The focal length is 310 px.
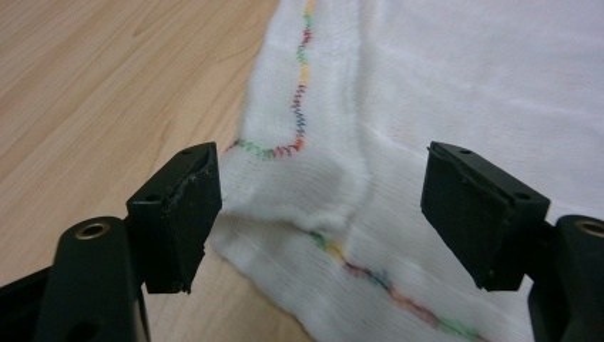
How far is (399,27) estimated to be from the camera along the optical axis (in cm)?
16.9

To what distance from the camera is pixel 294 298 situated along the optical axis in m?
0.118

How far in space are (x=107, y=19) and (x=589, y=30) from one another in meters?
0.277

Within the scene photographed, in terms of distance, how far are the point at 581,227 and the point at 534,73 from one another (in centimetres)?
11.9

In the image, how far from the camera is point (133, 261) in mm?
64

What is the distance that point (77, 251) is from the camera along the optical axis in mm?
62

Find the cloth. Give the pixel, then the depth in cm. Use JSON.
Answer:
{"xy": [306, 185], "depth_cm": 13.5}

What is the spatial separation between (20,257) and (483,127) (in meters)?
0.215

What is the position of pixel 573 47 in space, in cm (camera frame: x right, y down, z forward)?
(13.8, -6.3, 15.6)

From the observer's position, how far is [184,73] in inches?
6.73

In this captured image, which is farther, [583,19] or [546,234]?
[583,19]

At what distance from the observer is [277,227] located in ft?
0.427

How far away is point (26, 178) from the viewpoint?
151 millimetres

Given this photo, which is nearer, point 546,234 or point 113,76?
point 546,234

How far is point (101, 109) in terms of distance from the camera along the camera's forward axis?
0.165 meters

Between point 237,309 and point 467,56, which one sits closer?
point 237,309

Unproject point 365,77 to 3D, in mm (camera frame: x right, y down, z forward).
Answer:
(32, -47, 155)

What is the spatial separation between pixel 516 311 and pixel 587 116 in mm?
97
